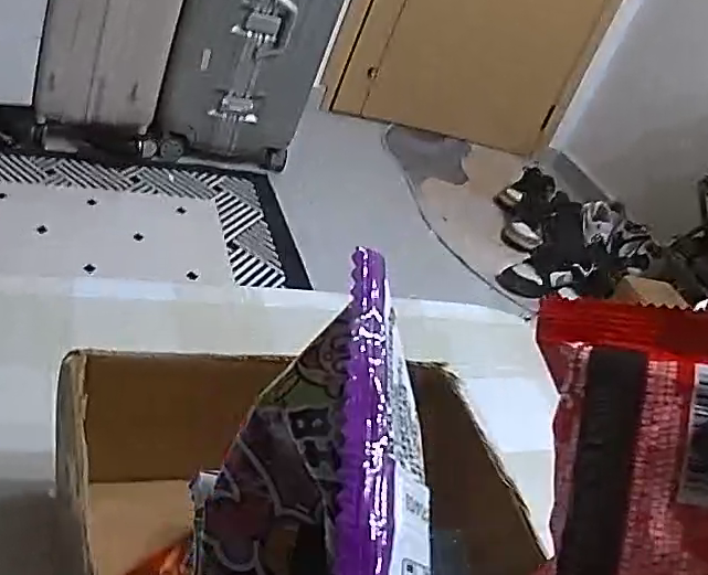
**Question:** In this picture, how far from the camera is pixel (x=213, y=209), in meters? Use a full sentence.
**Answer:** The scene depth at pixel (x=213, y=209) is 1.75 metres.

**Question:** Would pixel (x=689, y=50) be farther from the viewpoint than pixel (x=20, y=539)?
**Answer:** Yep.

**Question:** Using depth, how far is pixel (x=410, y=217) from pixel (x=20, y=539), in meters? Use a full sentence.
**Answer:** The straight-line distance between pixel (x=410, y=217) and pixel (x=20, y=539) is 1.82 metres.

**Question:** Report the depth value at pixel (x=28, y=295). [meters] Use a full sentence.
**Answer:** The image puts pixel (x=28, y=295) at a depth of 0.53 metres.

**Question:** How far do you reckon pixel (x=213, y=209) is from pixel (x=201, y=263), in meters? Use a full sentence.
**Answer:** The distance of pixel (x=213, y=209) from pixel (x=201, y=263) is about 0.25 metres.

